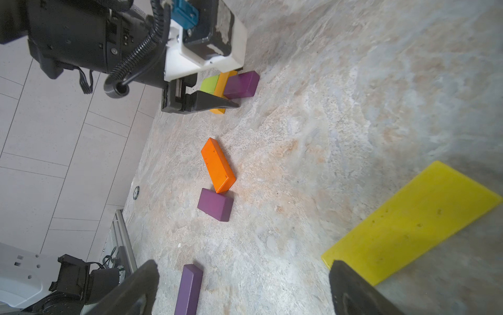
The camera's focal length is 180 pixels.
The sideways and vertical offset from the gripper's axis to the yellow block @ (442, 200) is 109 millimeters right and 29 millimeters up.
The fingertips will meet the green block @ (213, 79) after a gripper-frame move of 59 millimeters left, 77 millimeters up and 300 millimeters forward.
In this image, the depth of the yellow block @ (442, 200) is roughly 97 millimeters.
The remaining forward travel before the fingers are even with the purple block @ (215, 204) is 128 millimeters.
Along the gripper's pointing direction, the orange block @ (222, 176) lies ahead of the fingertips by 145 millimeters.
With respect to the gripper tips, the lateral displacement of the purple block @ (215, 204) is 39 millimeters left.
Compared with the fingertips, the orange block @ (222, 176) sits off to the side by 30 millimeters left.
